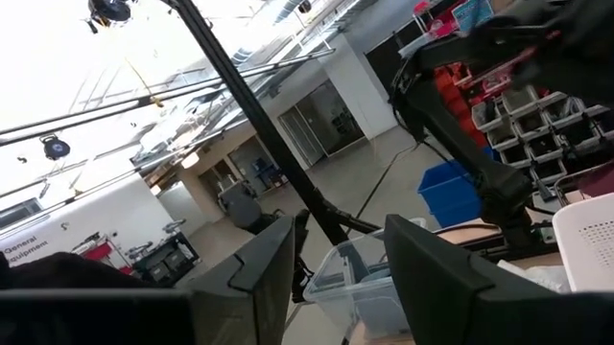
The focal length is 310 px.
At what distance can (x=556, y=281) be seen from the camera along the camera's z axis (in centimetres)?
49.4

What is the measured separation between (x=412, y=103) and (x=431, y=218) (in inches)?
96.54

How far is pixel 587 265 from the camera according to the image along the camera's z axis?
0.286 m

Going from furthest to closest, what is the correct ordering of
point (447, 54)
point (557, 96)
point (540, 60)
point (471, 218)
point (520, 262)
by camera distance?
point (471, 218), point (557, 96), point (520, 262), point (447, 54), point (540, 60)

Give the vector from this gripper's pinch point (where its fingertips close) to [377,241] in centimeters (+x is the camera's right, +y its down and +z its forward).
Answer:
(15.5, 14.1, 62.4)

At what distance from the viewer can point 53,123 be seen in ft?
7.735

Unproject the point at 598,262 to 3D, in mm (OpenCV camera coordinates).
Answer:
(282, 85, 297)

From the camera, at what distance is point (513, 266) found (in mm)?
576

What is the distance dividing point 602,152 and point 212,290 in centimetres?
251.9

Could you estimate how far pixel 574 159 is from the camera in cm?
190.2

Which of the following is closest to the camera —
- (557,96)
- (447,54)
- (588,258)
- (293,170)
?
(588,258)

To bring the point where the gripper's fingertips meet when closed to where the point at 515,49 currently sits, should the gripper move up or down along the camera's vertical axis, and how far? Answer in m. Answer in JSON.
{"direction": "up", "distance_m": 0.172}

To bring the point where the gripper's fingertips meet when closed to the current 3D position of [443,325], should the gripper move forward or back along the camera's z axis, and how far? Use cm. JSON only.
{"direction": "back", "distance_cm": 4.0}

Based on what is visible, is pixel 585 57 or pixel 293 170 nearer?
pixel 585 57

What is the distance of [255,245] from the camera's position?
0.080m

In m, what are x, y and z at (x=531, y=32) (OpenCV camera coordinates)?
(0.259, -0.165, 0.352)

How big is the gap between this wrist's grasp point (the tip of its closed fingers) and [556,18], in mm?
402

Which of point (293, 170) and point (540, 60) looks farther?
point (293, 170)

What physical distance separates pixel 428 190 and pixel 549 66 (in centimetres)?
219.7

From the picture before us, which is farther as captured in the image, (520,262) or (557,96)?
(557,96)

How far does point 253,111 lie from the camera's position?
0.725 m

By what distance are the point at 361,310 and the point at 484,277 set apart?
1.936 feet

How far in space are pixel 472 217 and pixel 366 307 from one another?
2113 millimetres

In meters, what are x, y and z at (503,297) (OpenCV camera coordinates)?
(0.034, 0.022, 0.054)

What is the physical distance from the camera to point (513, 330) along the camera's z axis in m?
0.048

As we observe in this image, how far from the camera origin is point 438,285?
7.0 centimetres

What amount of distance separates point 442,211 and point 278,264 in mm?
2620
